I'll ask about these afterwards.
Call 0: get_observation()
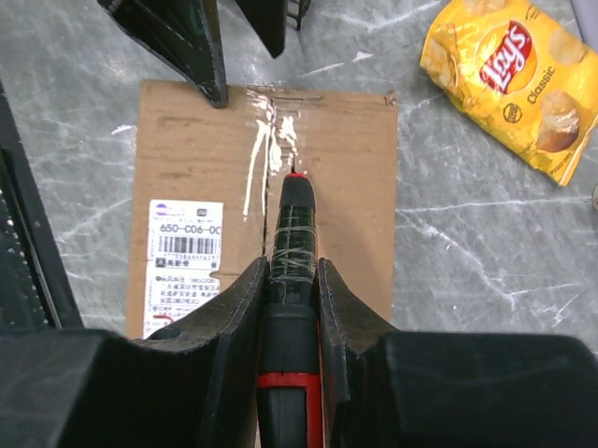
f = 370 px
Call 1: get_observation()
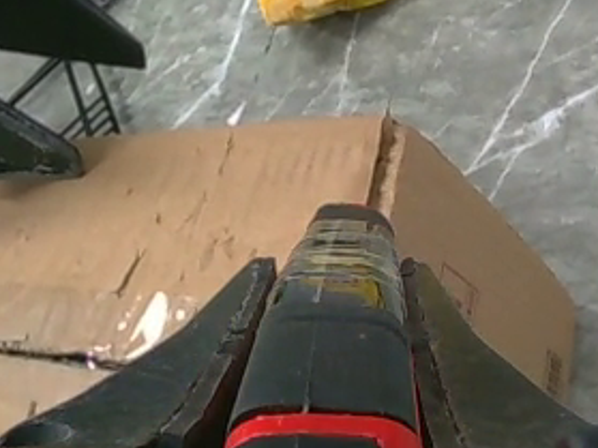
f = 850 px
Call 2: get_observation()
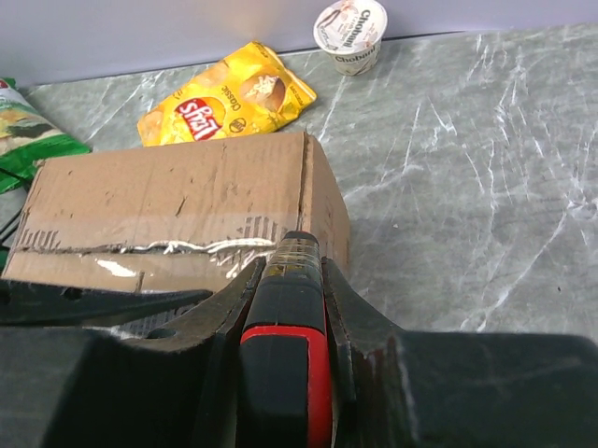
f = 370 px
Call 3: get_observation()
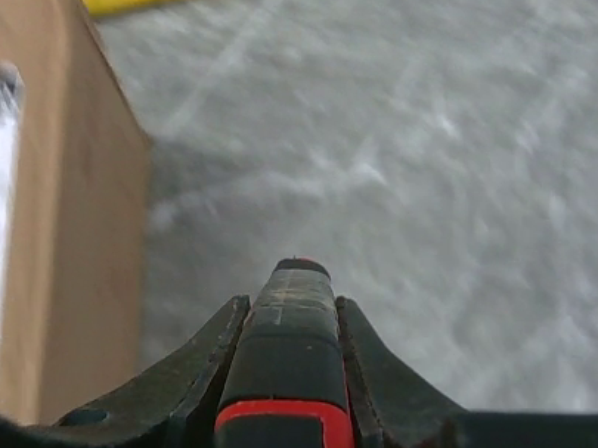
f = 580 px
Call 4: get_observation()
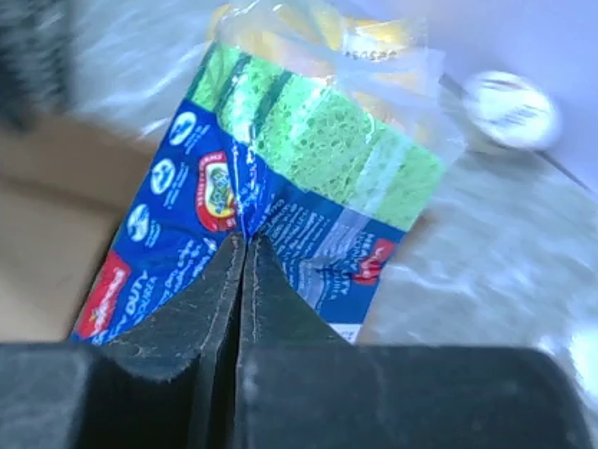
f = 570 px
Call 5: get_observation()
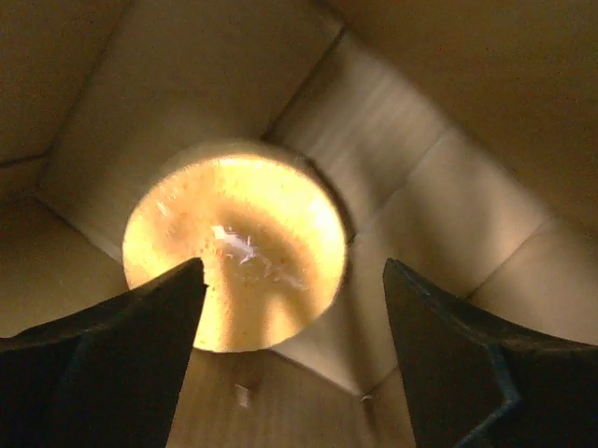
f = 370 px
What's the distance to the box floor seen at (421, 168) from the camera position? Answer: Approximately 0.232 m.
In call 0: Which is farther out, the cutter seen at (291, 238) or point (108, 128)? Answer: Point (108, 128).
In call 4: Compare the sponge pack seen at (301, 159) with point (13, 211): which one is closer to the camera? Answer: The sponge pack seen at (301, 159).
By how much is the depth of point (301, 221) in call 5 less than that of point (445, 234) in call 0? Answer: 0.290 m.
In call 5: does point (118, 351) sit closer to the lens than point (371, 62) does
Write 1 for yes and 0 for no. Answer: 1
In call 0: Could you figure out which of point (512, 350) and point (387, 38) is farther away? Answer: Point (387, 38).
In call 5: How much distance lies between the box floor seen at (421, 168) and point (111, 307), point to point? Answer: Approximately 0.192 m.
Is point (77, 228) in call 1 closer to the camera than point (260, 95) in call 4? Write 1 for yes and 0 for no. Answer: 0
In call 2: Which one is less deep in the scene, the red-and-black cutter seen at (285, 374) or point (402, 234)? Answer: The red-and-black cutter seen at (285, 374).
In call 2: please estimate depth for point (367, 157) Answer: Approximately 0.461 m.
